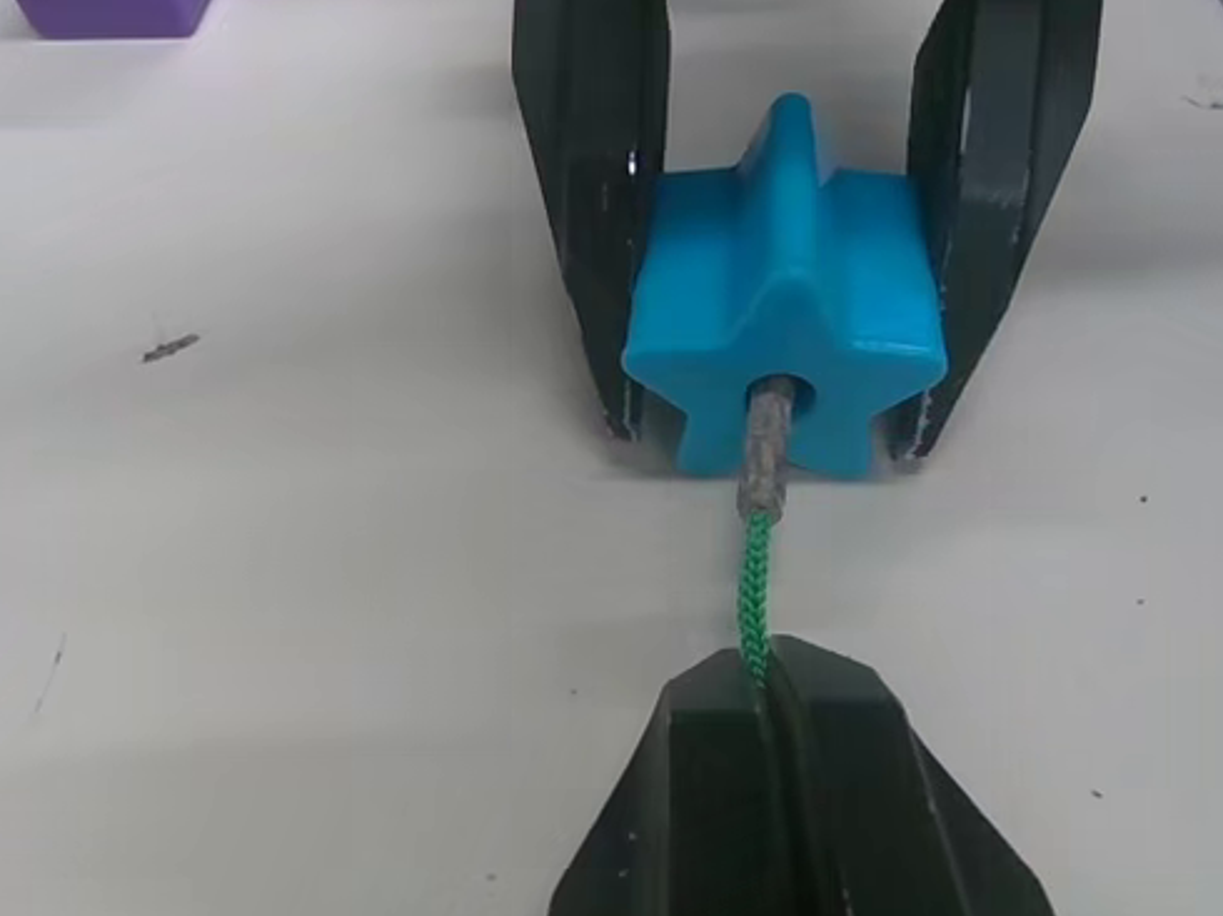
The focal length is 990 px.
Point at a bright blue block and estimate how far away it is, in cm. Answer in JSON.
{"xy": [782, 280], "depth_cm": 9.2}
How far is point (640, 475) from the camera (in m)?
0.117
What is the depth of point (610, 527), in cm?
11.3
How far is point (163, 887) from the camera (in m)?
0.094
